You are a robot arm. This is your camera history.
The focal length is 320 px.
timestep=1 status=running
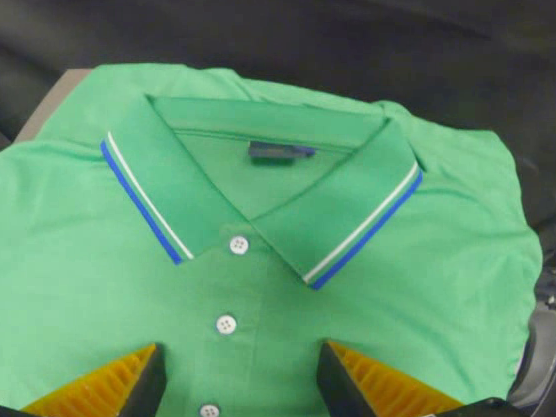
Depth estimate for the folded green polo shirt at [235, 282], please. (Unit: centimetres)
Somewhere near 13.7 centimeters.
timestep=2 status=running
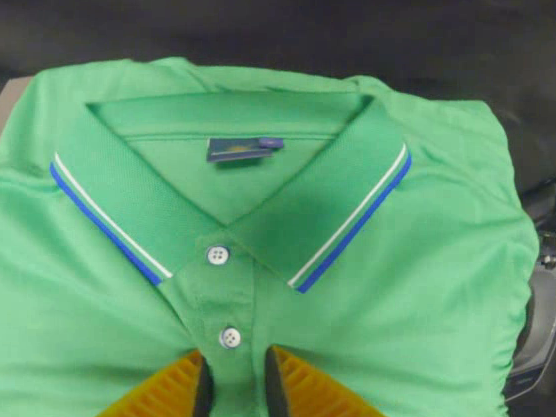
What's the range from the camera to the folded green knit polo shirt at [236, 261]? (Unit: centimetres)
Roughly 12.6 centimeters.
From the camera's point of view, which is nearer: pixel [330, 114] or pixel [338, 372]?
That's pixel [338, 372].
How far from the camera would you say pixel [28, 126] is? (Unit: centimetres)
I'd say 14.1 centimeters.
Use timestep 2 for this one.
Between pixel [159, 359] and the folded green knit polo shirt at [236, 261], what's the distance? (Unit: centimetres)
~6.0 centimeters
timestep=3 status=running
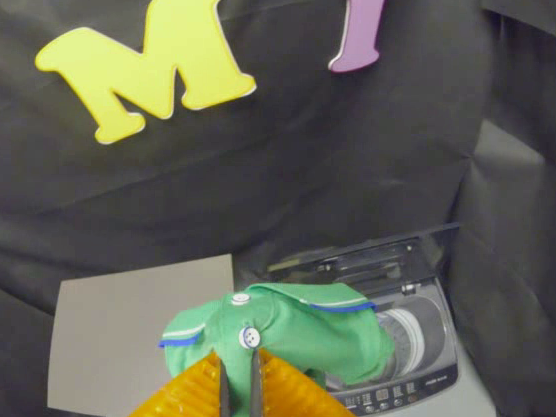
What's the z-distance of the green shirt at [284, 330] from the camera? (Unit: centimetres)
Its depth is about 13.4 centimeters.
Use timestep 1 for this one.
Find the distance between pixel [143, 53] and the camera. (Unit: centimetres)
Maybe 53.9 centimeters.
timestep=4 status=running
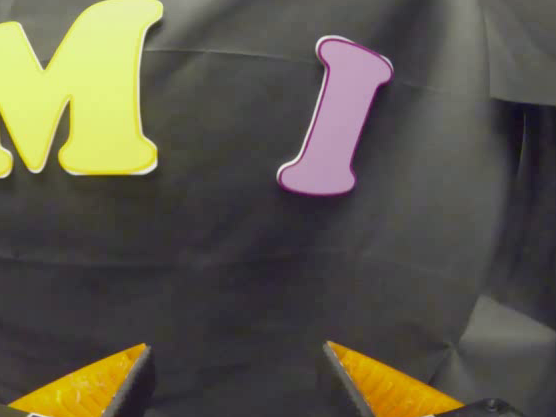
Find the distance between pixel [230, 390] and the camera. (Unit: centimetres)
It's about 65.6 centimeters away.
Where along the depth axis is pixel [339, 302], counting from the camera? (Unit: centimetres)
Depth: 59.2 centimeters.
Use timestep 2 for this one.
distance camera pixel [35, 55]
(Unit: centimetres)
44.5 centimeters or so.
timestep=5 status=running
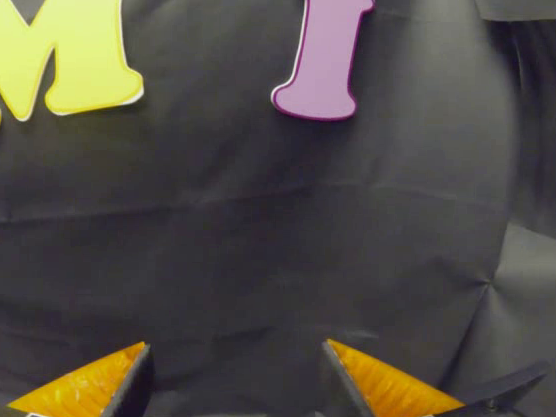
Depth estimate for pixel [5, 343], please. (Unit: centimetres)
Roughly 51.6 centimeters from the viewpoint.
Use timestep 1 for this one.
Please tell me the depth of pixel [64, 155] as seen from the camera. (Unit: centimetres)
Its depth is about 15.5 centimeters.
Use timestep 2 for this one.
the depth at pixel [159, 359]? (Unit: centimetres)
Looks like 11.6 centimeters.
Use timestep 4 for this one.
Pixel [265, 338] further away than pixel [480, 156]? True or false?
True
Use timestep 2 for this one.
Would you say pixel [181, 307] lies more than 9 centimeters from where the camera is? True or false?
True
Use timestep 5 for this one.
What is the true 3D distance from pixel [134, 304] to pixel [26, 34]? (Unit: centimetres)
My estimate is 58.4 centimeters.
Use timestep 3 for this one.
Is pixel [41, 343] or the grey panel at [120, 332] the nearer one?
I'd say the grey panel at [120, 332].
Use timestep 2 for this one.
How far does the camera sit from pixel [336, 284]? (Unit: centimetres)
It's 13.4 centimeters away.
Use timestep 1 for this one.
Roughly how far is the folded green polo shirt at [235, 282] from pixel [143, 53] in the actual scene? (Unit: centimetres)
Straight line: 61.9 centimeters.
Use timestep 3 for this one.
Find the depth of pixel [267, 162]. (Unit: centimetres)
83.8 centimeters from the camera.
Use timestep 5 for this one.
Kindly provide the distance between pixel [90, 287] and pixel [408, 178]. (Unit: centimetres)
The distance is about 61.1 centimeters.
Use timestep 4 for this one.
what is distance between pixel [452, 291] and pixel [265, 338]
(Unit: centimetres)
My estimate is 39.1 centimeters.
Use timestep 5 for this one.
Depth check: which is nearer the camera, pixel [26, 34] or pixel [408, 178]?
Pixel [26, 34], by the look of it.
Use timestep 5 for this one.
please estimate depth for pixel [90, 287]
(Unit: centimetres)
Roughly 50.9 centimeters.
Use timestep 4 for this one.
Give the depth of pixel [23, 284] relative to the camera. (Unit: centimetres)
Depth: 45.7 centimeters.
